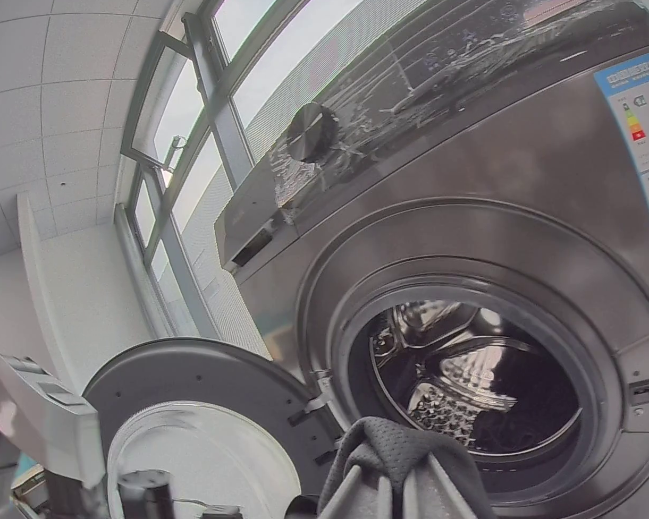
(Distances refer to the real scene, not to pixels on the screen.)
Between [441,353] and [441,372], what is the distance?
54 mm

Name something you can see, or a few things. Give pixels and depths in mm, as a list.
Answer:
- cloth [390, 447]: 69 mm

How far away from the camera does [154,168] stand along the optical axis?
9.016 ft

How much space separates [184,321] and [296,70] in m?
2.787

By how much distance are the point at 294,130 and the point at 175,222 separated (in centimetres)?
285.3

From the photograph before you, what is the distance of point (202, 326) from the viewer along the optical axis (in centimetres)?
258.4

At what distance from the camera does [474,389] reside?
1.670 feet

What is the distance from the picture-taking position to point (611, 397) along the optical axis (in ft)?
0.423

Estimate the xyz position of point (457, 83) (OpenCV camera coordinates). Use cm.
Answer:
(8.7, -12.8, 16.4)

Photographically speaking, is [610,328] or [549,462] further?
[549,462]

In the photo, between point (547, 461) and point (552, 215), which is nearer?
point (552, 215)

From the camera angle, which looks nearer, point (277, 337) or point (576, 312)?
point (576, 312)

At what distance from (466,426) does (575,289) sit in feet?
1.503

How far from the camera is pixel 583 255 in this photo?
5.42 inches

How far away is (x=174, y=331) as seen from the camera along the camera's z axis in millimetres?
3438

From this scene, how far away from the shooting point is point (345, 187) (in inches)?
10.24

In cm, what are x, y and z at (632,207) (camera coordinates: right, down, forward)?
(18.9, -4.1, 10.5)

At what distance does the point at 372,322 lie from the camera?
320 mm
